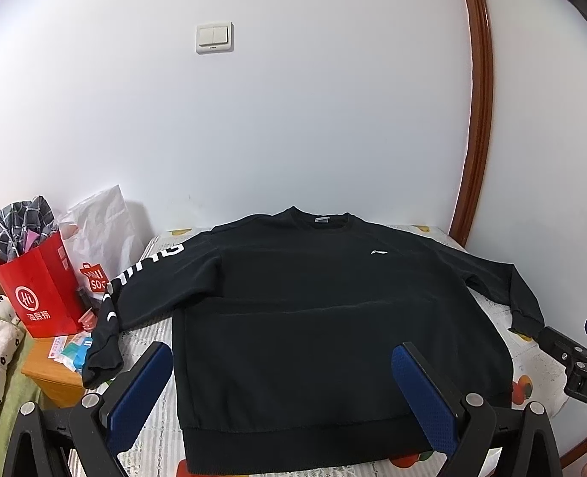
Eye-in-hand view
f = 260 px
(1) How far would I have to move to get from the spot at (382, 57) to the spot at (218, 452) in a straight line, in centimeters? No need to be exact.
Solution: 87 centimeters
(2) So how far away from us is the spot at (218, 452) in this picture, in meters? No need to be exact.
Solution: 0.20 meters
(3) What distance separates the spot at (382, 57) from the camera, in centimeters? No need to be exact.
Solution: 56 centimeters
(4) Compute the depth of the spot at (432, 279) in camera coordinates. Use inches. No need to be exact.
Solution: 19 inches
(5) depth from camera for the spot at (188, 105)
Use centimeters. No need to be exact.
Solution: 55 centimeters
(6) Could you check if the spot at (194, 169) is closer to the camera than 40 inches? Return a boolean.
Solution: true
